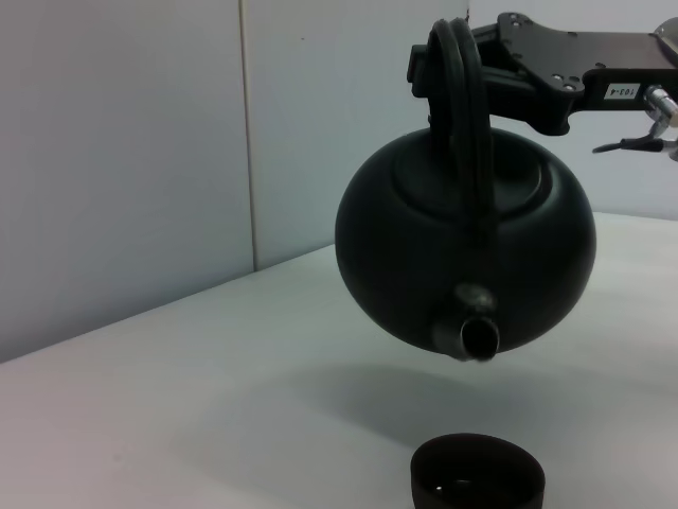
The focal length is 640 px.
what is the distance from camera to pixel [97, 427] minus the distance to the teapot at [466, 256]
I need it in cm. No need to be exact. Don't use digits. Answer: Nine centimetres.
20 centimetres: is the teacup at [477, 484] farther than that from the camera? Answer: Yes.
Is the separation between pixel [160, 17] and the camera under 30 centimetres? Answer: No.
